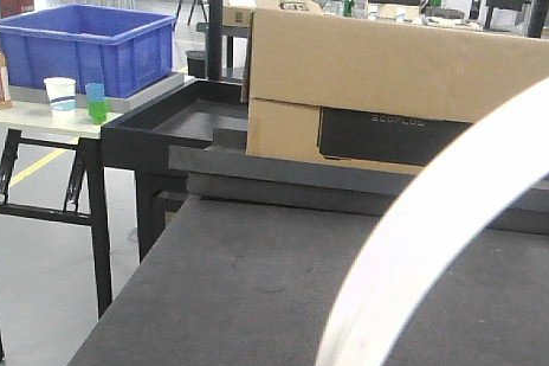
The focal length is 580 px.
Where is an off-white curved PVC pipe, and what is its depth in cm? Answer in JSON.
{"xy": [489, 166], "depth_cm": 8.7}
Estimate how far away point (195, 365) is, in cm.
58.0
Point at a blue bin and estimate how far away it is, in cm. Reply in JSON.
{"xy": [115, 47], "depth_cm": 145.7}
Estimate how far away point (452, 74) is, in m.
0.883
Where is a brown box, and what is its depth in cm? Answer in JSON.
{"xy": [415, 79], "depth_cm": 88.8}
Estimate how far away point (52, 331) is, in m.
1.833
